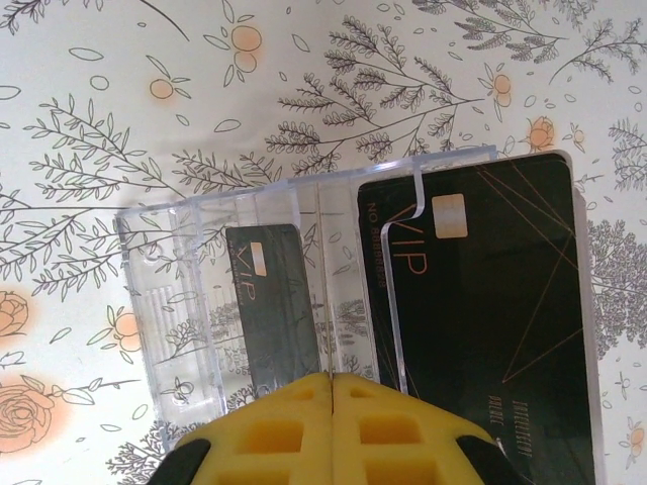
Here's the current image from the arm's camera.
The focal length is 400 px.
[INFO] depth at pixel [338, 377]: 8.7 centimetres
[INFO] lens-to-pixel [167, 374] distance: 16.7 centimetres
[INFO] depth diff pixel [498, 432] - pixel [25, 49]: -3.8 centimetres
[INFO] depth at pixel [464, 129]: 21.0 centimetres
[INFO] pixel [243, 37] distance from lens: 17.0 centimetres
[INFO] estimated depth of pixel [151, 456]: 16.7 centimetres
